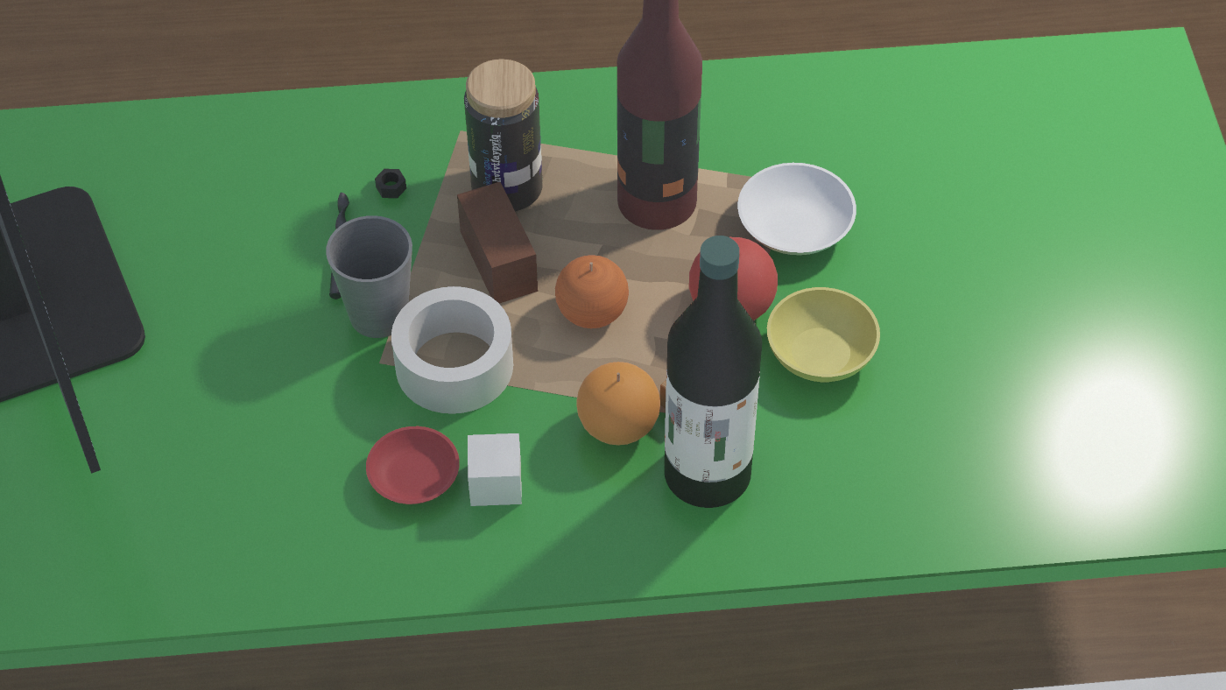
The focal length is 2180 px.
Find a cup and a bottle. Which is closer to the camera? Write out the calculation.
Cup: at (366, 261), depth ~ 198.4 cm
Bottle: at (712, 386), depth ~ 173.4 cm
Comparison: 173.4 < 198.4
Closer: bottle
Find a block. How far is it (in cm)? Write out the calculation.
Pixel: (497, 242)
Edge pixels: (473, 190), (522, 295)
Size in the image = sqrt((522 - 473)**2 + (295 - 190)**2) = 116 px
Actual size ~ 10.9 cm
Distance = focal length * actual size / size in the image = 2180 * 10.9 / 116 = 204.8 cm
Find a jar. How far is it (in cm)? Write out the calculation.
Pixel: (504, 130)
Edge pixels: (499, 59), (505, 191)
Size in the image = sqrt((505 - 499)**2 + (191 - 59)**2) = 132 px
Actual size ~ 12.7 cm
Distance = focal length * actual size / size in the image = 2180 * 12.7 / 132 = 209.7 cm
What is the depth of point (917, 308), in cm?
200.6
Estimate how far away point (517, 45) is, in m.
3.244
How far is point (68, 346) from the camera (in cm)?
197.1
